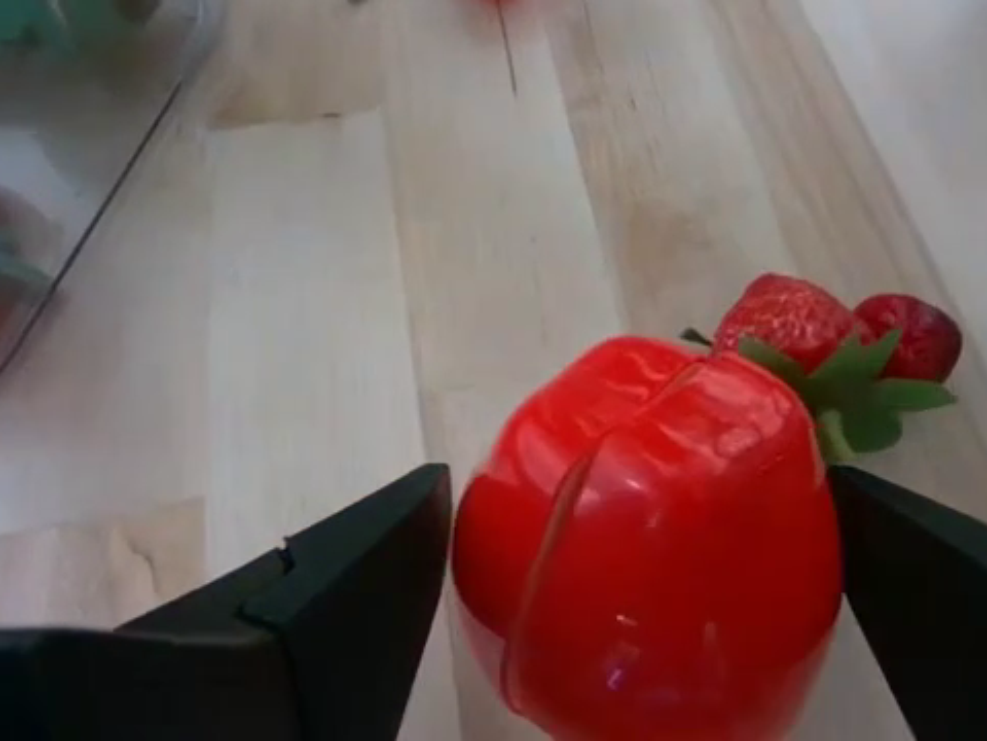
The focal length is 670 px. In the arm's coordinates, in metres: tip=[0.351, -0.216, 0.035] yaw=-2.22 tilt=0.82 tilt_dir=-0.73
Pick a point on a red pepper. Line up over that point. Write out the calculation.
Red pepper: at (648, 540)
Where the gripper would land: (640, 492)
Offset right in the image ≈ -0.004 m
Offset up in the image ≈ -0.014 m
Image right, in the arm's axes = (cos(yaw), sin(yaw)) = (cos(-2.22), sin(-2.22)) = (-0.605, -0.797)
Image up, in the arm's axes = (-sin(yaw), cos(yaw)) = (0.797, -0.605)
Move = offset right * image right + offset up * image up = -0.004 * (-0.605, -0.797) + (-0.014) * (0.797, -0.605) = (-0.009, 0.012) m
Goal = tip + move = (0.351, -0.216) + (-0.009, 0.012) = (0.342, -0.204) m
Distance to move = sqrt((-0.009)^2 + 0.012^2) = 0.015 m
Already lined up (within 0.02 m)? 0.015 < 0.02, so yes
